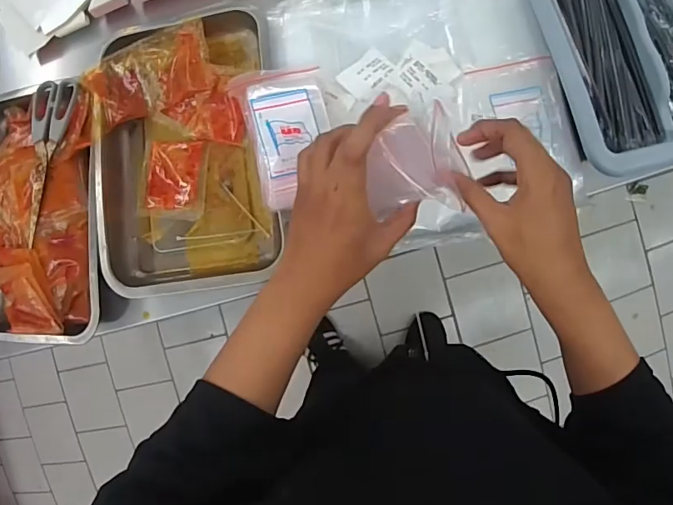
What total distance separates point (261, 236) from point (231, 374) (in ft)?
0.669

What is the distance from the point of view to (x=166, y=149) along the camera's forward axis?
21.99 inches

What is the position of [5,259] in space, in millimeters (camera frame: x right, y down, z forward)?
(-396, 15, 522)

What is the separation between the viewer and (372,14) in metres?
0.544

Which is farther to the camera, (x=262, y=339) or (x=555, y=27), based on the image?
(x=555, y=27)

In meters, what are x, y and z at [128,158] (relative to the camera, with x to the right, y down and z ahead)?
(-0.243, -0.106, 0.557)

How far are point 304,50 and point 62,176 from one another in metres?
0.311

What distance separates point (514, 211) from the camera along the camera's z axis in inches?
13.40

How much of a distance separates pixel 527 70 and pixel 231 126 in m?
0.333

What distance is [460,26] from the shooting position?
0.532 metres

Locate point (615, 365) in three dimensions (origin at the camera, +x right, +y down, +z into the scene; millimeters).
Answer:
(208, 88, 339)

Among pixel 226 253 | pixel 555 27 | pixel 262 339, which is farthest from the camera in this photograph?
pixel 226 253

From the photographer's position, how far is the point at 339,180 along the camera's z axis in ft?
1.182

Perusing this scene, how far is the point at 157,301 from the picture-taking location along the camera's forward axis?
0.555 m

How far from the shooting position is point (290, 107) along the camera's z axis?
0.495 meters

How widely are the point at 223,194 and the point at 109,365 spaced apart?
113.3 centimetres

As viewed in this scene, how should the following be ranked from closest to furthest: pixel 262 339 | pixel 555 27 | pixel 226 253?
1. pixel 262 339
2. pixel 555 27
3. pixel 226 253

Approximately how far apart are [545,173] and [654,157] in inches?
8.37

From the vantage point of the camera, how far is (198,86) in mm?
549

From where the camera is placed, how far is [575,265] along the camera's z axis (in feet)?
1.103

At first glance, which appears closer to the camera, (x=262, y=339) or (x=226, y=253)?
(x=262, y=339)

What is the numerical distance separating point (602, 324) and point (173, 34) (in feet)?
1.724
